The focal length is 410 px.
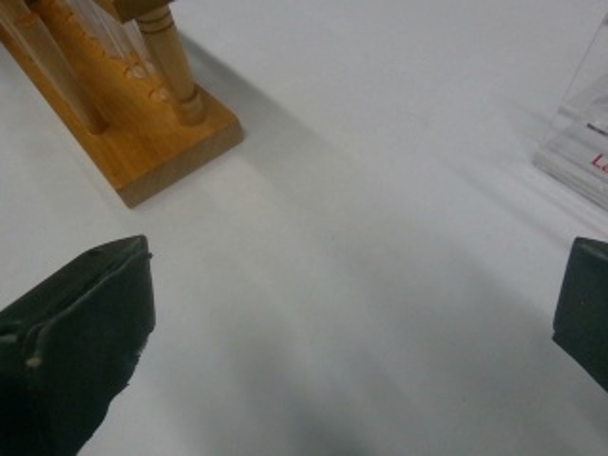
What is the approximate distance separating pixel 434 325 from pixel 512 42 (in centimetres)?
19.7

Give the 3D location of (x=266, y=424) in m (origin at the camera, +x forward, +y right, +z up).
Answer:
(0.137, -0.012, -0.065)

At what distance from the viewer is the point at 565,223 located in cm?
17.2

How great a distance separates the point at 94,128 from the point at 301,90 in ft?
0.368

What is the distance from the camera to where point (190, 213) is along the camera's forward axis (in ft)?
0.632

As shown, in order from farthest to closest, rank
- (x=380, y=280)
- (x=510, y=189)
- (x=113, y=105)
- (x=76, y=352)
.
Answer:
(x=113, y=105) → (x=510, y=189) → (x=380, y=280) → (x=76, y=352)

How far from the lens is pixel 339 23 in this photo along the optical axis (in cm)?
27.9

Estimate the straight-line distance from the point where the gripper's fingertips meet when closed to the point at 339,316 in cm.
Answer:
5.3

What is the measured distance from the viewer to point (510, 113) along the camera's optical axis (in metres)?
0.214

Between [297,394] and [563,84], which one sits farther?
[563,84]

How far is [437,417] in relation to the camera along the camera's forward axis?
13.4 centimetres

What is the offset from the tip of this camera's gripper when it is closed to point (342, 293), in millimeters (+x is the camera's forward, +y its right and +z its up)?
(50, 5, -19)

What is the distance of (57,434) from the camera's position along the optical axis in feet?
0.192

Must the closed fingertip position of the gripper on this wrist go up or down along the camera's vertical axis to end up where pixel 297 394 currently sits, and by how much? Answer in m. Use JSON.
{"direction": "down", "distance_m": 0.051}

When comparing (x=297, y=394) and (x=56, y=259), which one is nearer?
(x=297, y=394)

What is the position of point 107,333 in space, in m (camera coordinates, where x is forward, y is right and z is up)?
(0.071, -0.033, -0.018)

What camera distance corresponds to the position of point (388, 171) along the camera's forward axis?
198mm

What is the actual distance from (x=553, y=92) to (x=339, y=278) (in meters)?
0.163

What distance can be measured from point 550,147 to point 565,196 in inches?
0.91

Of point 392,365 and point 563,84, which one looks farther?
point 563,84

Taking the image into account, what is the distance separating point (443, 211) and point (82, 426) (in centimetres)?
15.6

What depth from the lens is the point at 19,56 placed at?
25.6 cm

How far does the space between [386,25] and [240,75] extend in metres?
0.104

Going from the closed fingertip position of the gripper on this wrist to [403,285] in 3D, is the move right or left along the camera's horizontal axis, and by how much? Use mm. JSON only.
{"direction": "right", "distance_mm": 29}

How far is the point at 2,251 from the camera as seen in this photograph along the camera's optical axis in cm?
18.8

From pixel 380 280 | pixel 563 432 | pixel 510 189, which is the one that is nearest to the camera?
pixel 563 432

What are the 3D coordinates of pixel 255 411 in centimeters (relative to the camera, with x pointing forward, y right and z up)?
(14.0, -1.6, -6.2)
